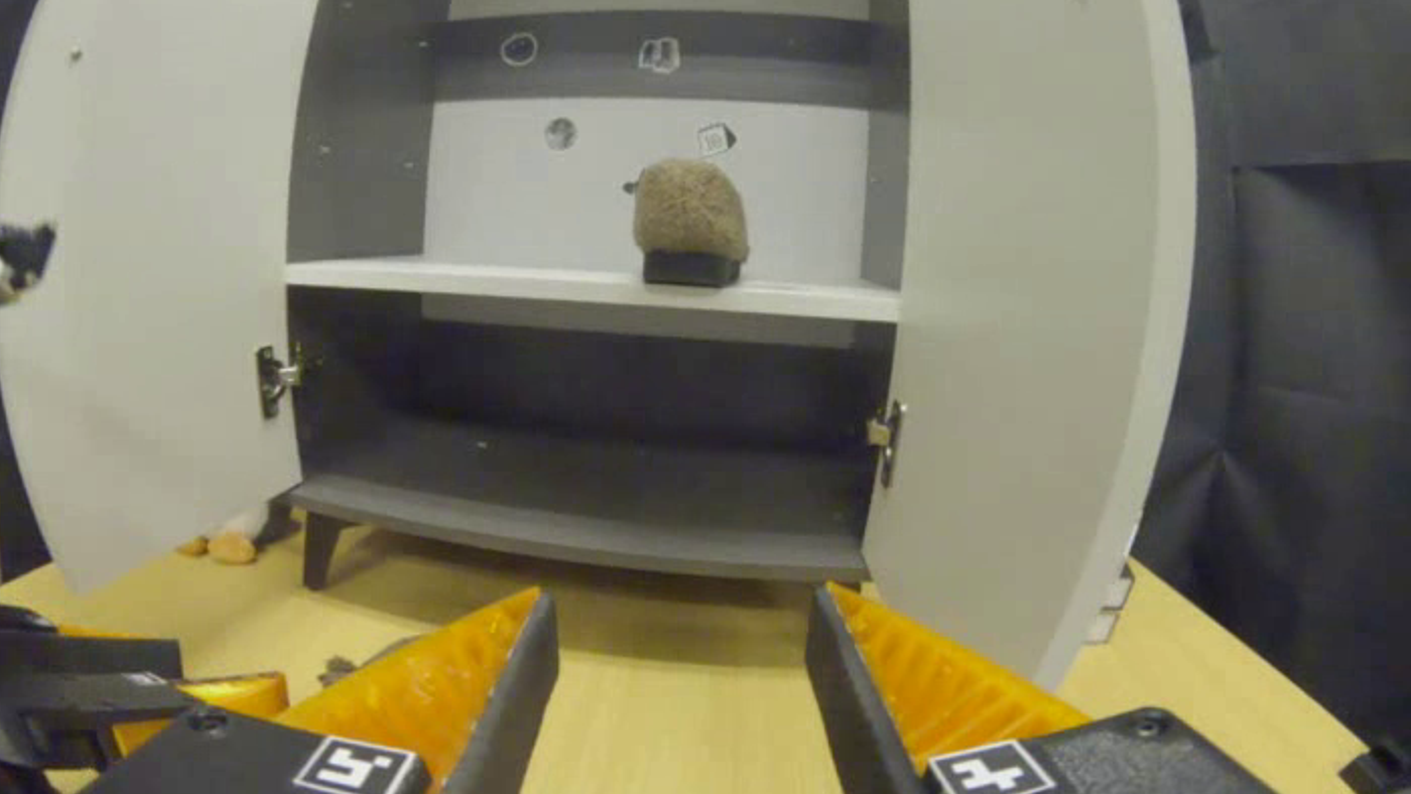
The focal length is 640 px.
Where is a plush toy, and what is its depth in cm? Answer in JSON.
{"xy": [690, 222], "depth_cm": 37.4}
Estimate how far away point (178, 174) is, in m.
0.31
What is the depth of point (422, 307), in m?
0.68
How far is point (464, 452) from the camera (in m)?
0.55
